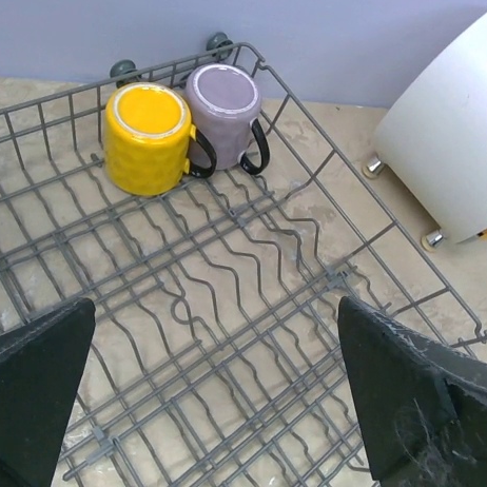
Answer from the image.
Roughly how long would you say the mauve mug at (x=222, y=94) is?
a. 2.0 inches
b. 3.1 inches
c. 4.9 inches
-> c. 4.9 inches
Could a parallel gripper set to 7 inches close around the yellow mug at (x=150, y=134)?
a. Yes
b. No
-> a. Yes
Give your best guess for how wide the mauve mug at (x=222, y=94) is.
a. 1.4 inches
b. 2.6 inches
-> b. 2.6 inches
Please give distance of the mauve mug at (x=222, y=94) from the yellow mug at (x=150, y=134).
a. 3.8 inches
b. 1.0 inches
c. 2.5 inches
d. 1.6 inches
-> a. 3.8 inches
